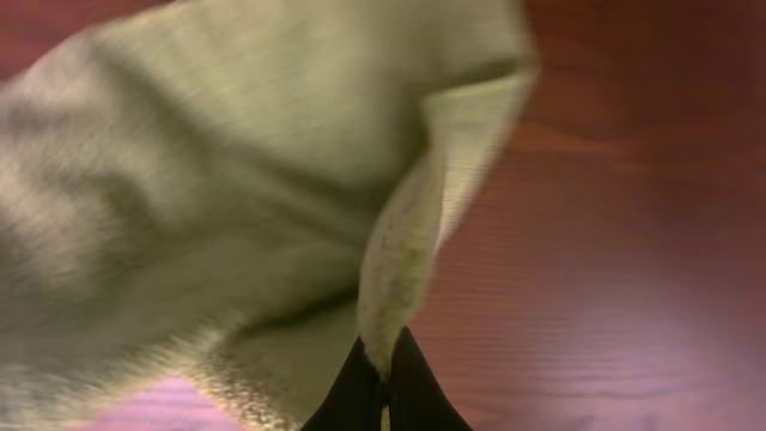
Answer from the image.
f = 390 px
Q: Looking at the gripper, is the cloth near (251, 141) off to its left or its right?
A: left
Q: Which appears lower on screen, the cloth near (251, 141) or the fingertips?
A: the fingertips
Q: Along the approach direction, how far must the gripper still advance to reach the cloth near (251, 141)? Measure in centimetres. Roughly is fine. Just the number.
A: 11
